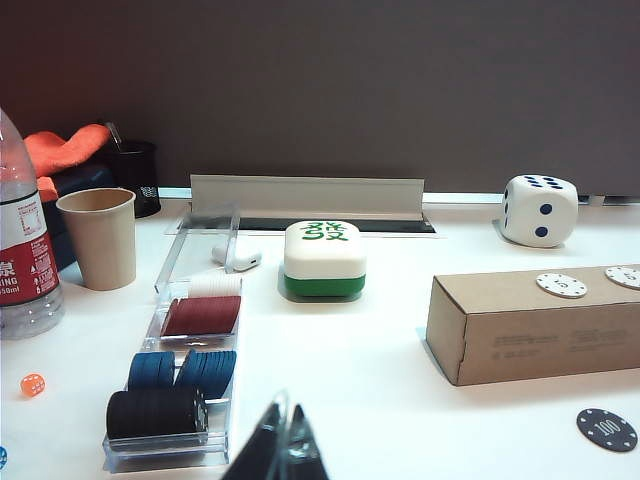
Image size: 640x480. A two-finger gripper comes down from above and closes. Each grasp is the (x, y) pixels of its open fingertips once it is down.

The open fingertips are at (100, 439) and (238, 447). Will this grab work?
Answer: Yes

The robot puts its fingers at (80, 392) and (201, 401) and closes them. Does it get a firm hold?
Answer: No

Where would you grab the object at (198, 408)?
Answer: [[172, 467], [174, 373]]

